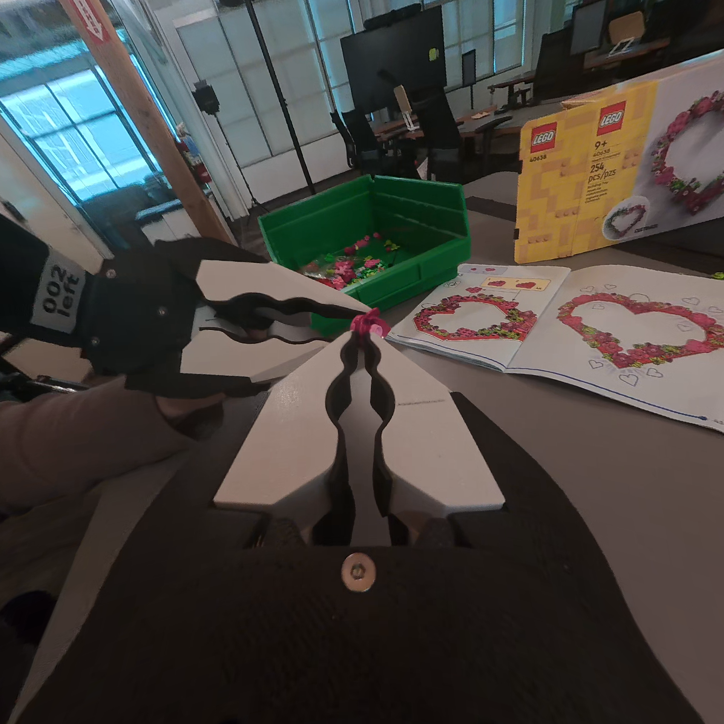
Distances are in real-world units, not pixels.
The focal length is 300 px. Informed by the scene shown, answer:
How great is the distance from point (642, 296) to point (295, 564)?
1.108 ft

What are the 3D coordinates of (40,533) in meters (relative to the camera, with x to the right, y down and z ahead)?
(-1.359, 0.726, 1.284)

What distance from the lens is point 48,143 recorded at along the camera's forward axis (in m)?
3.549

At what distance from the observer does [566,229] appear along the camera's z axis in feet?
1.083

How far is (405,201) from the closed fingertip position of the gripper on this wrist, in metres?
0.360

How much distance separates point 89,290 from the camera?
0.558ft

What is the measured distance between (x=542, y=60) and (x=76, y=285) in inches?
180.56

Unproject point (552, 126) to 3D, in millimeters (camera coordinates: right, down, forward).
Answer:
(173, -215, 277)

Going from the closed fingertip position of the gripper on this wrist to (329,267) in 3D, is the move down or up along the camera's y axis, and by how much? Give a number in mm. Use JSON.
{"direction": "up", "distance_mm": 141}

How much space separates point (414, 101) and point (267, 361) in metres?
2.762

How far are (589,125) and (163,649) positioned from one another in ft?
1.353

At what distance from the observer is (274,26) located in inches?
195.00

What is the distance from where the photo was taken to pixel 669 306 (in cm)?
24.5

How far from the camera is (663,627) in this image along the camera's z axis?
12.4 cm

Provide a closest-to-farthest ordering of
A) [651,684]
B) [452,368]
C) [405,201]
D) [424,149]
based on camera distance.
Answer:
1. [651,684]
2. [452,368]
3. [405,201]
4. [424,149]

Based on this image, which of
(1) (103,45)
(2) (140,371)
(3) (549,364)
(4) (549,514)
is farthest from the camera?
(1) (103,45)

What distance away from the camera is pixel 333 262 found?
1.657ft

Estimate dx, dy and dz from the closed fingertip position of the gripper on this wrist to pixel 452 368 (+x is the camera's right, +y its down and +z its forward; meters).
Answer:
(0.080, 0.019, 0.113)

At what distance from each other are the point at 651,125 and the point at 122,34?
18.618ft

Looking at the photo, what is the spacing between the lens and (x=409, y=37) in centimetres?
455.9

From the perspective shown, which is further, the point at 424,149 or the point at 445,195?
the point at 424,149

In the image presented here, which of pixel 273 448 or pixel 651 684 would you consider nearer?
pixel 651 684

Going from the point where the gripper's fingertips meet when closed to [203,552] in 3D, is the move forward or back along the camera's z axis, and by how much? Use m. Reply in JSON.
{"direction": "back", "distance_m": 0.097}

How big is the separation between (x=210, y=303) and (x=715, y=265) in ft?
1.371

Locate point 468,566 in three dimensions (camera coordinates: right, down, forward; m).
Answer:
(0.018, 0.034, 0.051)

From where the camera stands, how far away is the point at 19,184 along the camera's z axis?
257.8cm

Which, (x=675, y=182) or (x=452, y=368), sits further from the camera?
(x=675, y=182)
